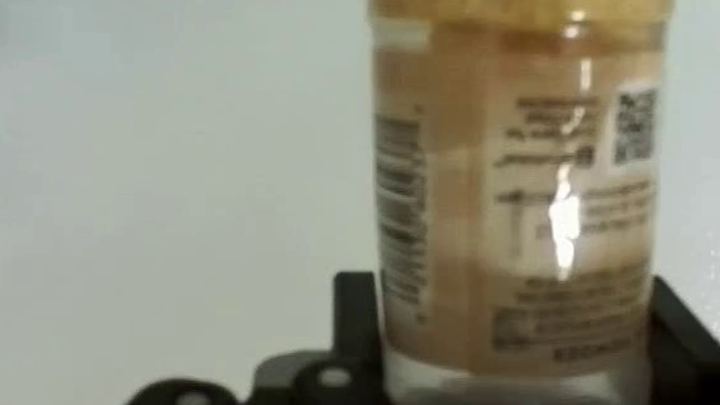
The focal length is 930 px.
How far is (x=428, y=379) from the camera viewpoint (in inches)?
5.32

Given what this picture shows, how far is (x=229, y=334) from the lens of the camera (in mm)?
401

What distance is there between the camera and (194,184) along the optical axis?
16.12 inches

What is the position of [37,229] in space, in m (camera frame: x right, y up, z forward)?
(-0.144, -0.012, 0.408)

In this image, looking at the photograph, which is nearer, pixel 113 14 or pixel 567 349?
pixel 567 349

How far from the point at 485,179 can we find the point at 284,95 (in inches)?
11.59

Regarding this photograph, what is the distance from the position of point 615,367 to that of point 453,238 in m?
0.031

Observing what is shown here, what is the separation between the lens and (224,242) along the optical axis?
0.406m

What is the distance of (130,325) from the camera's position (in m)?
0.404

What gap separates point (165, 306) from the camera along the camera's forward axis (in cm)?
40.4

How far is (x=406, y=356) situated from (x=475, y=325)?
13 mm

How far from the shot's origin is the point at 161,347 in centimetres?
40.2

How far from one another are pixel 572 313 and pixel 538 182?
0.019 metres

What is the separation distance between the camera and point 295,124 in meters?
0.410

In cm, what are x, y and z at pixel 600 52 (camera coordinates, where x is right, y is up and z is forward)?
(3.1, 1.9, 12.1)

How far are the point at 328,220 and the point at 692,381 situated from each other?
27.7 cm

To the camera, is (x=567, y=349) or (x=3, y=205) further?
(x=3, y=205)

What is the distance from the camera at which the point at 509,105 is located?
0.122m

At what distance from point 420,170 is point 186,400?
4.4 centimetres

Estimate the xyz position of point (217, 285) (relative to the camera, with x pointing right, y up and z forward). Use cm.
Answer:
(-6.3, -3.7, 40.4)

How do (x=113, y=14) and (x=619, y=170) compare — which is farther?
(x=113, y=14)
